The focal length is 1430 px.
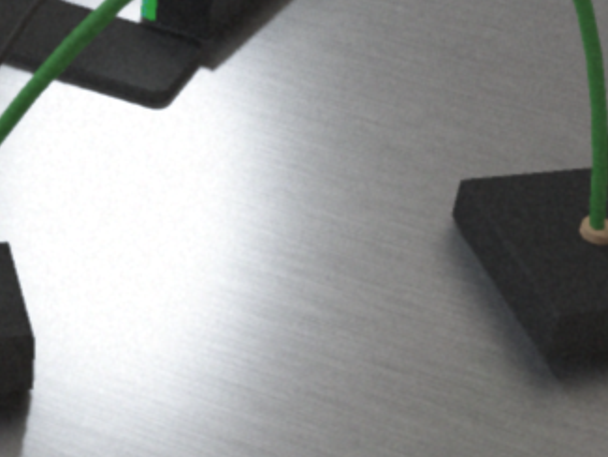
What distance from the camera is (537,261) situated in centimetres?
72.6

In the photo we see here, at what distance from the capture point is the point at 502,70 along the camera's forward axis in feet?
3.03

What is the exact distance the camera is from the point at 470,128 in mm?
866

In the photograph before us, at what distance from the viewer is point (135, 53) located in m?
0.86
